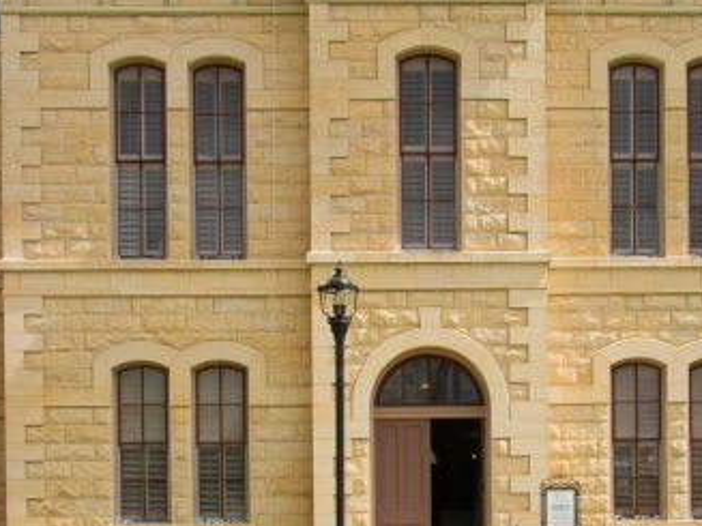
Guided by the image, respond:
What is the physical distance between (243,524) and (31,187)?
5.69 meters

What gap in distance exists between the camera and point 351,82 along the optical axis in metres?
25.9

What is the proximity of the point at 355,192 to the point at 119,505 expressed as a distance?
5.63 metres

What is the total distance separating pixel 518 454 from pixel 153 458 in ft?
17.3

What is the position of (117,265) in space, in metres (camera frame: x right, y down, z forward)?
(-3.33, 0.03, 26.19)

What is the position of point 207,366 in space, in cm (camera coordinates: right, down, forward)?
(-206, 148, 2638)

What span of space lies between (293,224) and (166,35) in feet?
10.8

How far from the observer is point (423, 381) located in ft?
85.8

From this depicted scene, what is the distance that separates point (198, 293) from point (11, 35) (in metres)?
4.57

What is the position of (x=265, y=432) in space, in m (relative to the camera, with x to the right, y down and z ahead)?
(-1.21, 2.41, 26.08)

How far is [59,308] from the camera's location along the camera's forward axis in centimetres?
2627

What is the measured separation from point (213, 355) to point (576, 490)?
549 cm

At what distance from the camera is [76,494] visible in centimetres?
2617

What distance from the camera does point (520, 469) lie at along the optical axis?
2551cm

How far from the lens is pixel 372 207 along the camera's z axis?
2589 cm

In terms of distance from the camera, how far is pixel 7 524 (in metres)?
26.2

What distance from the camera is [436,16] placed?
25913 millimetres

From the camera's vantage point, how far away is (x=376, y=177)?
25896mm
